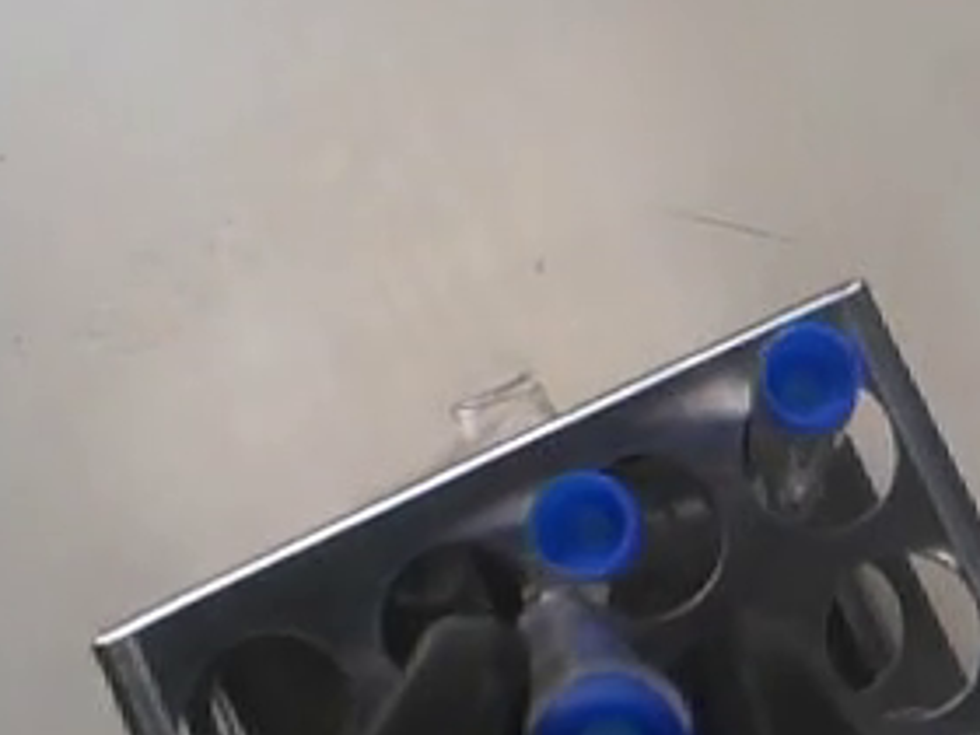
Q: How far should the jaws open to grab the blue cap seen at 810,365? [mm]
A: 11
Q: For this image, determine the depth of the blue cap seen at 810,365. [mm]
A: 194
